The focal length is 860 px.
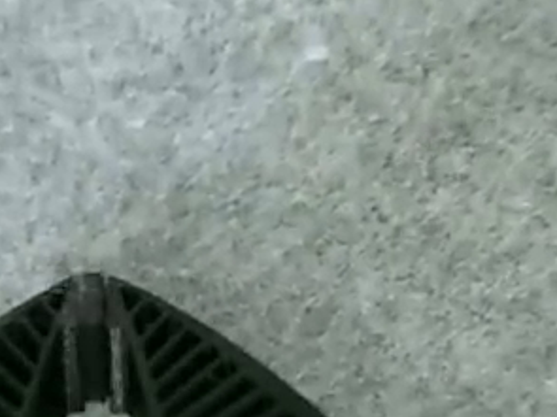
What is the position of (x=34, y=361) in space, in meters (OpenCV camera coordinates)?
(-0.030, 0.019, 0.106)

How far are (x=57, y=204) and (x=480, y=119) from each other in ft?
0.211

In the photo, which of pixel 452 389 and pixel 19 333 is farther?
pixel 452 389

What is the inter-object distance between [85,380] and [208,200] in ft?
0.101

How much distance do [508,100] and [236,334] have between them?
5.4 centimetres

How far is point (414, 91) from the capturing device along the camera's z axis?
130 mm

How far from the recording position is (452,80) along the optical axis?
0.132 metres

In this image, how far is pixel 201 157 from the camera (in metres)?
0.123

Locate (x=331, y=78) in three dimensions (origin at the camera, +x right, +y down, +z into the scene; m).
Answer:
(0.008, -0.019, 0.126)

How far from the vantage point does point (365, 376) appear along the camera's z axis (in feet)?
0.458

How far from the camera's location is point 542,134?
13.9 cm

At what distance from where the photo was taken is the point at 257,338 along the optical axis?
13.2cm

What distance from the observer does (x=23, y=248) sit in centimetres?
11.8

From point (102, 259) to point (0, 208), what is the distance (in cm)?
1.6

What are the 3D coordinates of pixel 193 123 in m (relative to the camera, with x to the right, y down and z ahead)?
(-0.012, -0.012, 0.121)

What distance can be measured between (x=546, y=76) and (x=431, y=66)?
0.061 feet

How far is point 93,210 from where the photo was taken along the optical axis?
120 millimetres

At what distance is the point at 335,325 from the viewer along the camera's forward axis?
13.6 cm

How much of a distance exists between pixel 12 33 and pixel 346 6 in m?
0.047

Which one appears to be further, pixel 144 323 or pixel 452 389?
pixel 452 389
